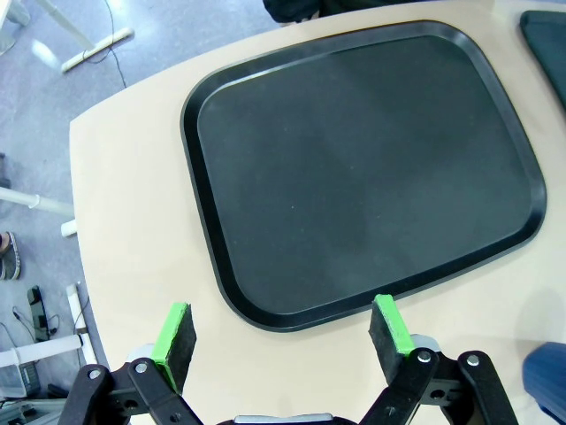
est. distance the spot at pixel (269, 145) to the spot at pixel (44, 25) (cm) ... 257.1
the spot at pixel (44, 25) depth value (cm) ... 157.9
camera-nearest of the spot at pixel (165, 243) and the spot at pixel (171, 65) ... spot at pixel (165, 243)
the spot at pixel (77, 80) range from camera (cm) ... 142.6
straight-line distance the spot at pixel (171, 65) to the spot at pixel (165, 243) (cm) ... 136.4
